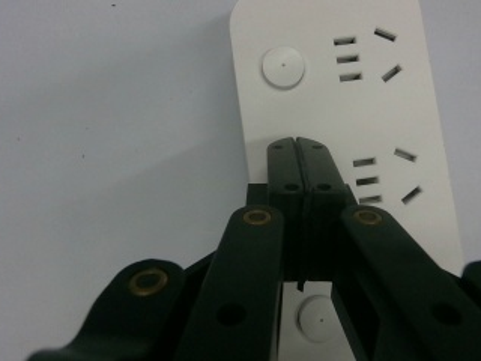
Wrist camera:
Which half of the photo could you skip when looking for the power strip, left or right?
left
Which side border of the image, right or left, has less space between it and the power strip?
right
